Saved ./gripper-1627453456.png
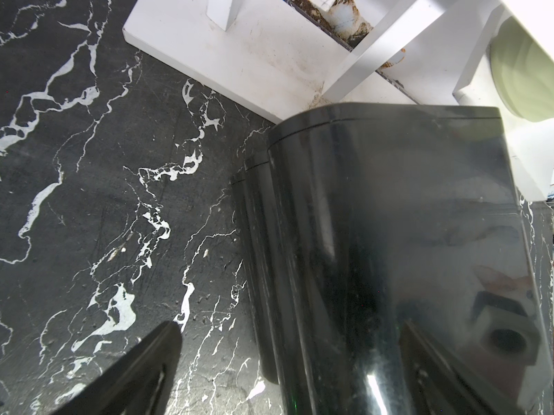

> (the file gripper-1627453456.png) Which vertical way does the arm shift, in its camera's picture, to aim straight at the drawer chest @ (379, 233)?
up
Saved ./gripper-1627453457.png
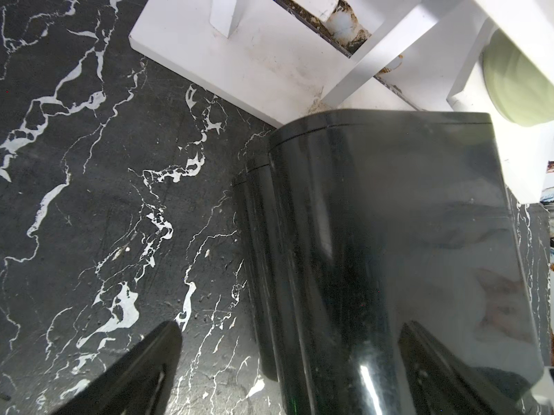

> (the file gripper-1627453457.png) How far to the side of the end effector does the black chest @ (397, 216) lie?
right 5.8 centimetres
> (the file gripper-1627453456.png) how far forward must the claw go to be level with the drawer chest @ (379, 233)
around 3.1 centimetres
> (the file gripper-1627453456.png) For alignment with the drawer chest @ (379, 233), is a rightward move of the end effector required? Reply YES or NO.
YES
